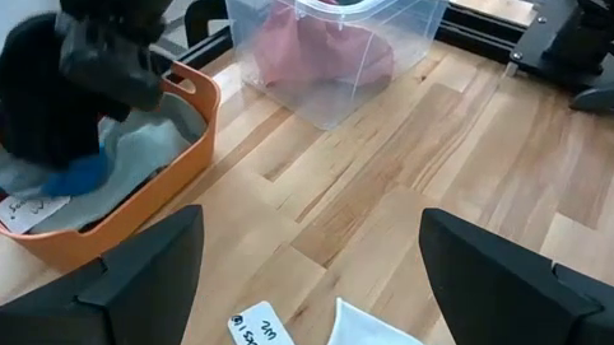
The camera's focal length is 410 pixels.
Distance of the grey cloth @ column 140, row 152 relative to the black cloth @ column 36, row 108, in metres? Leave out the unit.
0.084
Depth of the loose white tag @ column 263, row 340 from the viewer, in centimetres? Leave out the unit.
29.7
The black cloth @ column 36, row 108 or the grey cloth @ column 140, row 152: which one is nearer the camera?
black cloth
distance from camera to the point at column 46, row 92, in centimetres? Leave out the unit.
27.7
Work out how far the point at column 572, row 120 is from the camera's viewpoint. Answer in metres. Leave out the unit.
0.474
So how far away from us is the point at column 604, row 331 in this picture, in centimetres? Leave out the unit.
5.8
